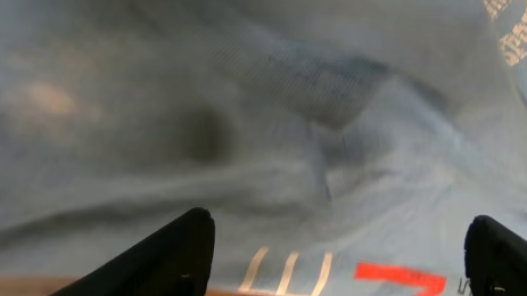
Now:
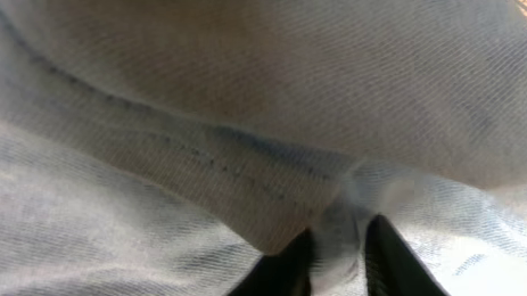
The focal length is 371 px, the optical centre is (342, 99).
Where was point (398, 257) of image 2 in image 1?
on the gripper
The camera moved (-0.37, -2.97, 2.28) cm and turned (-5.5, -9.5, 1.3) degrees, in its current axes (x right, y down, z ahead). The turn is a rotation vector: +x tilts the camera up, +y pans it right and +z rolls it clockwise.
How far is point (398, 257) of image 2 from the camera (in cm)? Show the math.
Same point in image 1: it moves with the camera, so can't triangulate
Depth ≈ 6.9 cm
